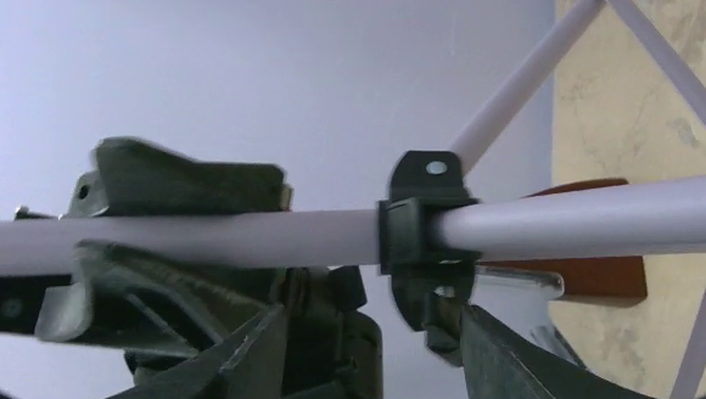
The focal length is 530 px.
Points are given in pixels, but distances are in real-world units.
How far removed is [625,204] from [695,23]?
0.290 m

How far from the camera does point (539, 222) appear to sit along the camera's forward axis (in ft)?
0.465

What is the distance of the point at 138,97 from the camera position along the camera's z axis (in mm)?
686

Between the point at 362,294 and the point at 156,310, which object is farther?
the point at 362,294

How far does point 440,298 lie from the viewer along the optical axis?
0.173 metres

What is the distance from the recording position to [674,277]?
0.375m

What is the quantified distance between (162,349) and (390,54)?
522 millimetres

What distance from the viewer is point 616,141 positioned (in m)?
0.461

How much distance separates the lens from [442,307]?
6.76 inches

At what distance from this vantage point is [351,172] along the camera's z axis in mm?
690

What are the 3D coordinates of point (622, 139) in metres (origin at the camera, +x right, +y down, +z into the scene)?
(0.237, -0.053, 0.450)

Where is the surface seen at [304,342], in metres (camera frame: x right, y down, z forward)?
(-0.027, 0.081, 0.304)

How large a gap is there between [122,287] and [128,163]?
4.5 cm

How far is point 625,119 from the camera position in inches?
17.50

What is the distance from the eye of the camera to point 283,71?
2.199 feet

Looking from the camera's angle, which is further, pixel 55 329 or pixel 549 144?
pixel 549 144

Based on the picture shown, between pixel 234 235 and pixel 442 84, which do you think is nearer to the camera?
pixel 234 235

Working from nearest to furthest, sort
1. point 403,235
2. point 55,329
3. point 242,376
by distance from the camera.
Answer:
point 242,376 → point 403,235 → point 55,329

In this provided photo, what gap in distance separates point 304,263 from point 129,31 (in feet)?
1.982

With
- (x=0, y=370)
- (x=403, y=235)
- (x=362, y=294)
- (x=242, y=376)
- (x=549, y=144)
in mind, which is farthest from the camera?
(x=0, y=370)

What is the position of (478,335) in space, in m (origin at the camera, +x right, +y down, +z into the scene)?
(0.029, 0.031, 0.121)

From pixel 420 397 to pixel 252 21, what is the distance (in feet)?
1.825

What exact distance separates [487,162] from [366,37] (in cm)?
22.1
